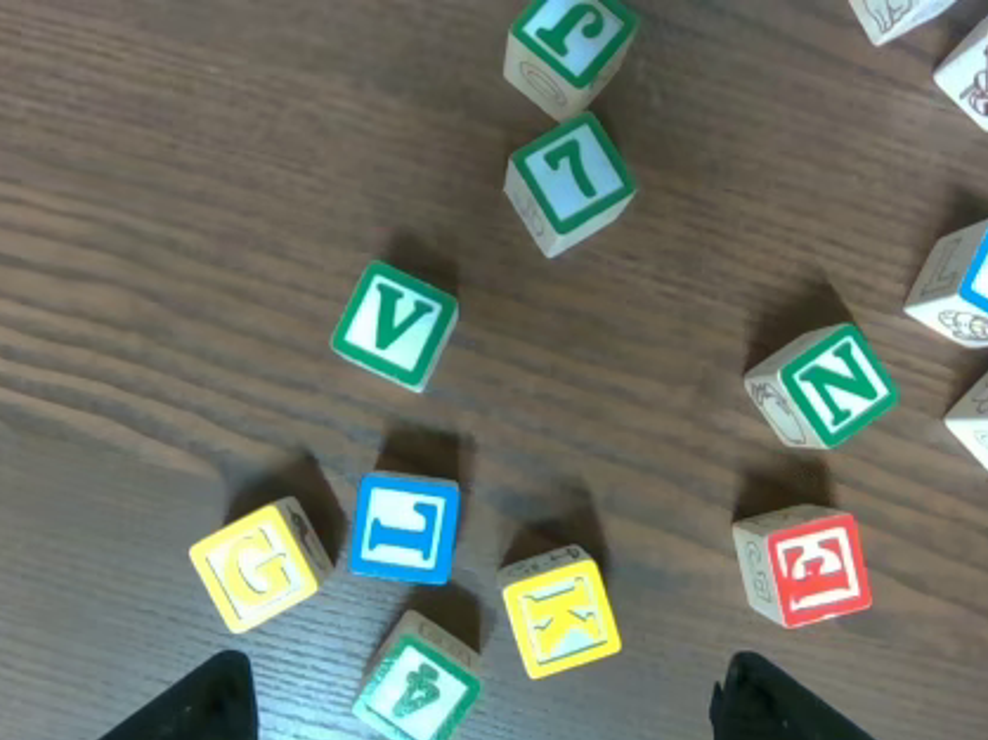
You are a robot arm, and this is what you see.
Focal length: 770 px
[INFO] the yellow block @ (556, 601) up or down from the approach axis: down
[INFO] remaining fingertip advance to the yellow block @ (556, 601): 0.116m
